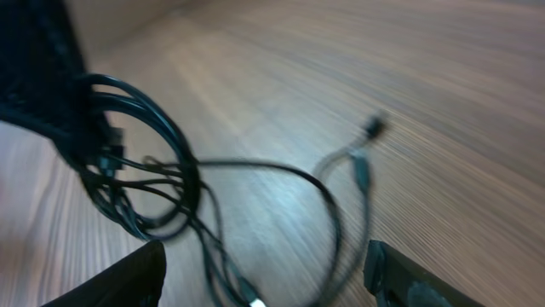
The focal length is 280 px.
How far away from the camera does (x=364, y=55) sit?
1.197 feet

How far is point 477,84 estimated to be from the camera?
0.273m

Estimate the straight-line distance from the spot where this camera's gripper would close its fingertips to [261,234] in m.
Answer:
0.145

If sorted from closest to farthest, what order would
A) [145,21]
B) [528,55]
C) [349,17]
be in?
1. [528,55]
2. [349,17]
3. [145,21]

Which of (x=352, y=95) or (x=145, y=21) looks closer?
(x=352, y=95)

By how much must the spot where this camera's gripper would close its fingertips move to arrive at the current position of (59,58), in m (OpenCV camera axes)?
(-0.102, -0.081, 0.038)

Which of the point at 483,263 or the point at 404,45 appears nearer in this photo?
the point at 483,263

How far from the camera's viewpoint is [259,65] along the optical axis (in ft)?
1.417

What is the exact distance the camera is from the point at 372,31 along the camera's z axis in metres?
0.397

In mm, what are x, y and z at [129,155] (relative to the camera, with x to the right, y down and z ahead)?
(-192, 4, 375)

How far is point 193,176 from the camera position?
144 millimetres

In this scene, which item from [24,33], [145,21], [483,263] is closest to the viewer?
[24,33]

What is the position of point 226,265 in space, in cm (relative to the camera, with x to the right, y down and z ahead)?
(-3.6, 9.3, 22.6)

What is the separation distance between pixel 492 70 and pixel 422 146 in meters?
0.125

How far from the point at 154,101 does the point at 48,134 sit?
1.078ft

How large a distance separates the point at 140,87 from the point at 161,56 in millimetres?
111

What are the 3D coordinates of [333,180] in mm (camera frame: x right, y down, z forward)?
(58, 25, 251)

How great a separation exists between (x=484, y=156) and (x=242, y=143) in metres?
0.229

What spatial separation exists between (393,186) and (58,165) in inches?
18.27

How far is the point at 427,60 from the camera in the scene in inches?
12.57

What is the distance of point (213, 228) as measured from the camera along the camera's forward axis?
254 mm

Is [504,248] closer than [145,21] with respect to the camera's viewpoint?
Yes

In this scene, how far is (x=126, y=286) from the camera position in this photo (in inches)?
2.69

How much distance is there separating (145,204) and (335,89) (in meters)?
0.257

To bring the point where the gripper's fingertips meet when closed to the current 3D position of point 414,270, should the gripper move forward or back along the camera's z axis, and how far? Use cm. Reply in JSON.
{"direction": "back", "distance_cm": 2.4}

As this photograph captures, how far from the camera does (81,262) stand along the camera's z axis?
10.83 inches

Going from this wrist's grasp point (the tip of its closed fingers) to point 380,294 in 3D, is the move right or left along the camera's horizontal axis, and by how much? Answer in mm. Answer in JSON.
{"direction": "right", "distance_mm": 35}
